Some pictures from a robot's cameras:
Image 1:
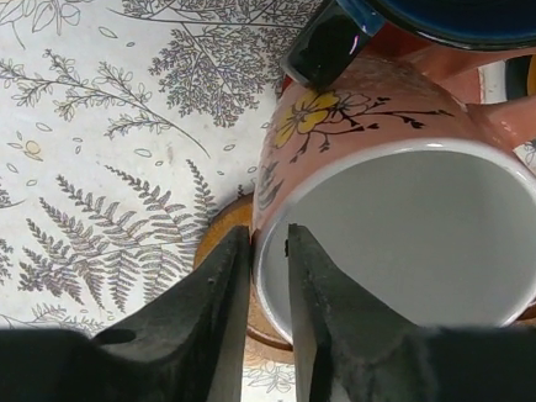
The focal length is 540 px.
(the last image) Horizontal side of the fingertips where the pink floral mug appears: right
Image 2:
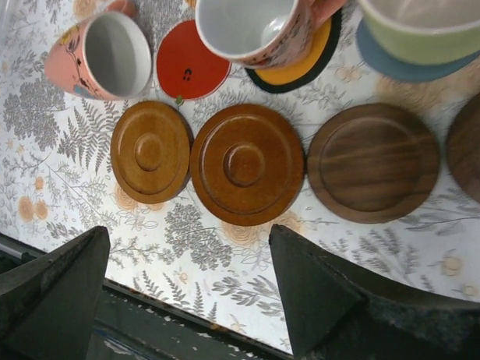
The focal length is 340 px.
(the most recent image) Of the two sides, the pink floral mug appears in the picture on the left.
